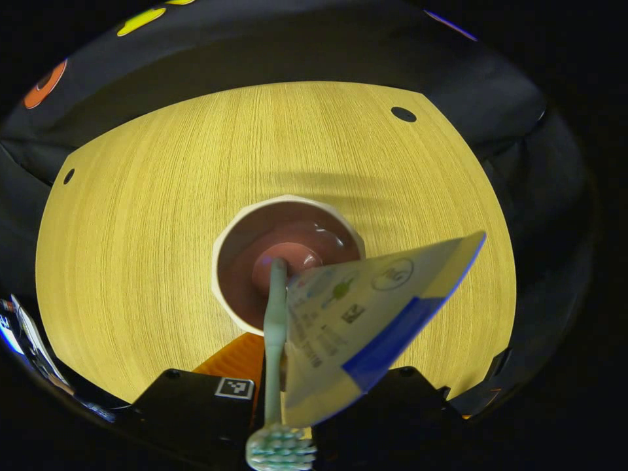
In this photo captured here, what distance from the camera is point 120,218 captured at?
0.281 m

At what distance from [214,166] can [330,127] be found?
234 millimetres

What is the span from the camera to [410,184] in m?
0.349

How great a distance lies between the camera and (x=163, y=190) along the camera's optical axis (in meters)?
0.302

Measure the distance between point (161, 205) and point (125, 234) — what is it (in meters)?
0.106

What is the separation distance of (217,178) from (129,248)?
0.743 ft

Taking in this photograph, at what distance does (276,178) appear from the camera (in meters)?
0.326

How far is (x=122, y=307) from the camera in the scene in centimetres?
24.5

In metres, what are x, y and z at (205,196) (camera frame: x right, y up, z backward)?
(-0.179, 0.075, -0.307)

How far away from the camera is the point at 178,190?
30.4 centimetres

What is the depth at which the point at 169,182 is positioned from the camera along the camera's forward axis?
30.5 cm

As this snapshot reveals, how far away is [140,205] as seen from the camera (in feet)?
0.957

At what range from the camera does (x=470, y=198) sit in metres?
0.361

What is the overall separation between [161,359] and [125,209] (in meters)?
0.334

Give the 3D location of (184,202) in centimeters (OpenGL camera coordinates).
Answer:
(-21.9, 6.6, -30.2)

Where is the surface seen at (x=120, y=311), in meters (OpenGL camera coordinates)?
(-0.365, -0.165, -0.244)
